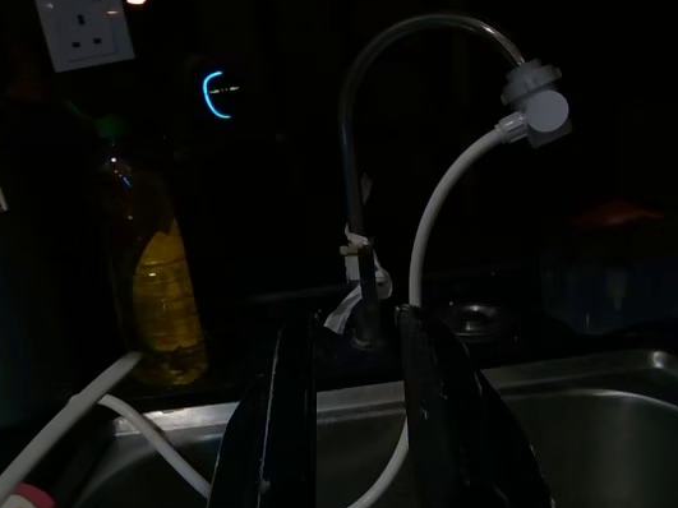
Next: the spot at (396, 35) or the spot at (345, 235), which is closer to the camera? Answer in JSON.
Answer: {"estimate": "spot at (396, 35)"}
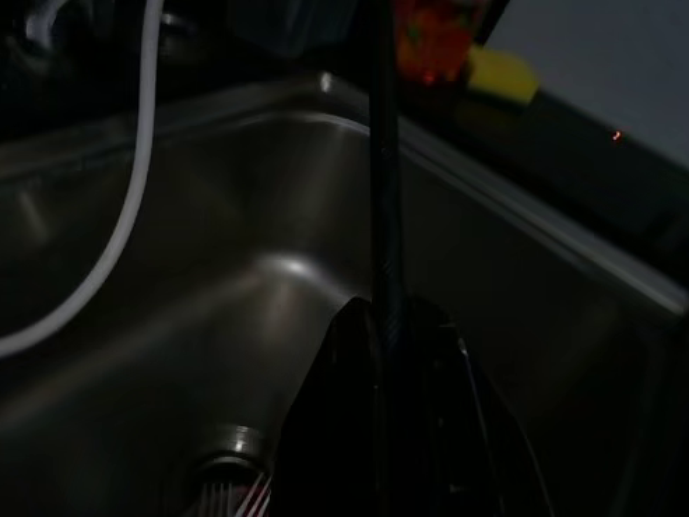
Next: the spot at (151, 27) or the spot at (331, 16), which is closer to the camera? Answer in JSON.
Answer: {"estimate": "spot at (151, 27)"}
